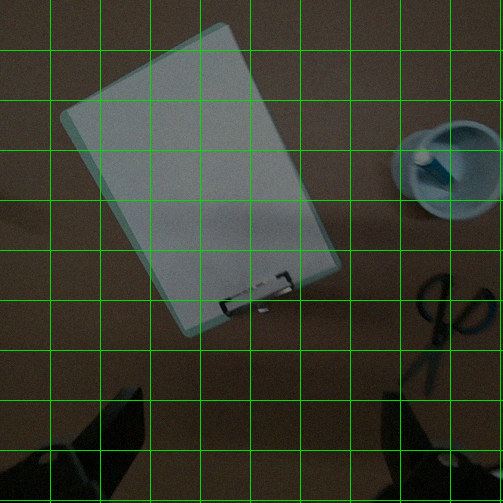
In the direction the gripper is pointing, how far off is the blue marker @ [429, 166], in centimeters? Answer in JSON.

{"estimate_cm": 23.7}

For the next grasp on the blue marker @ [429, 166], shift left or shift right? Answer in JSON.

{"estimate": "right"}

